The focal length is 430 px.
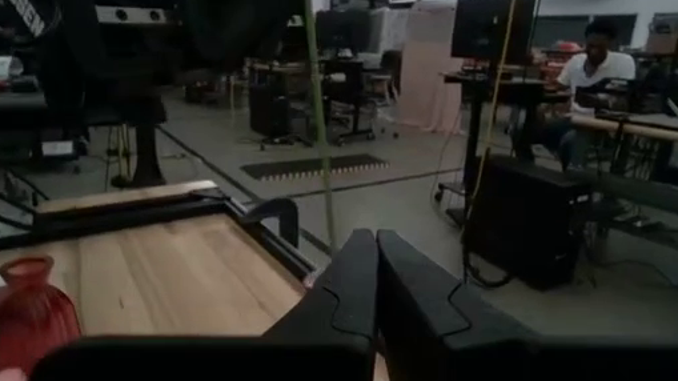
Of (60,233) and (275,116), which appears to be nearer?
(60,233)

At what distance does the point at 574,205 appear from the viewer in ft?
6.643

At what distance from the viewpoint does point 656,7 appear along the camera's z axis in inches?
172.56

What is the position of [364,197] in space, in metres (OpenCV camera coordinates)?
(0.180, 0.050, 3.111)

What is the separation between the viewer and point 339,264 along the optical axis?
0.277 ft

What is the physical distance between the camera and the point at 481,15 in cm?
254.6

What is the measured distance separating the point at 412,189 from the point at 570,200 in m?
1.427

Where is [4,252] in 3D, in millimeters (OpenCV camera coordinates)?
(-437, 81, 561)

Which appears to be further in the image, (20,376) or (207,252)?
(207,252)

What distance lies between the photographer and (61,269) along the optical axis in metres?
0.535

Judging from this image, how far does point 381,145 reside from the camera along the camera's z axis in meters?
4.493

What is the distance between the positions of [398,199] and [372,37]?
2371mm

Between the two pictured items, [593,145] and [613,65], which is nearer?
[593,145]

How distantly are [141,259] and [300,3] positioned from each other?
455mm

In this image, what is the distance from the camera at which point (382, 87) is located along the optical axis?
493.2 cm

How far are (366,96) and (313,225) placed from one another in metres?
2.523

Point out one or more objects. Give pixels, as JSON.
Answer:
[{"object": "person", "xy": [592, 79]}]

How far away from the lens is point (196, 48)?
0.251 metres
